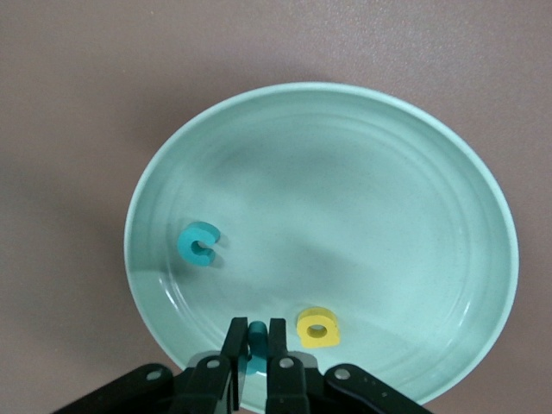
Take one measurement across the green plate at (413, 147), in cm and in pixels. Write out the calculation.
Real span ≈ 18.7 cm
Edges: (129, 206), (518, 264)
Apparent span = √((518 − 129)² + (264 − 206)²) = 393 px
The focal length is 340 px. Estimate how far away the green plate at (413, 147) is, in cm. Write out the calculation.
Distance from the camera = focal length × real span / apparent span = 340 × 18.7 / 393 = 16.2 cm
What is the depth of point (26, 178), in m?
0.202
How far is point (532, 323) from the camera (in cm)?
19.1
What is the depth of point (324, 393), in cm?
10.8
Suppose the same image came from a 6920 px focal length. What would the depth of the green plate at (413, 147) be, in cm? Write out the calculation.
Distance from the camera = focal length × real span / apparent span = 6920 × 18.7 / 393 = 329.3 cm
